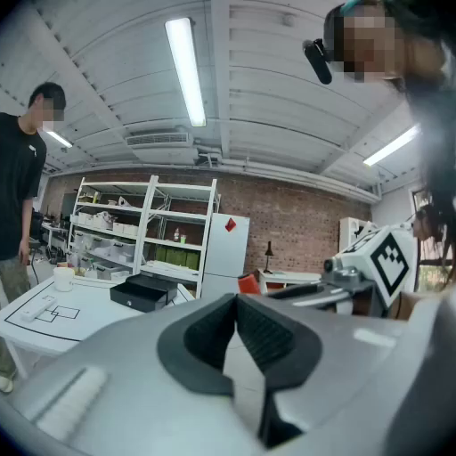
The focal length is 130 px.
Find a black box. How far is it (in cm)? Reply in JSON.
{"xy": [144, 293], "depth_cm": 58.5}
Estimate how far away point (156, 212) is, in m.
1.867
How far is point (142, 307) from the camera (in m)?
0.455
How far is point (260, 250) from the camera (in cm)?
247.1
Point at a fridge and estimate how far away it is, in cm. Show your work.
Position in the image: (225, 244)
Endpoints: (206, 255), (244, 261)
Size in the image = sqrt((244 - 206)^2 + (261 - 255)^2) = 38 px
Real size ≈ 54.3 cm
Distance = focal length * real size / size in the image = 130 * 54.3 / 38 = 185.8 cm
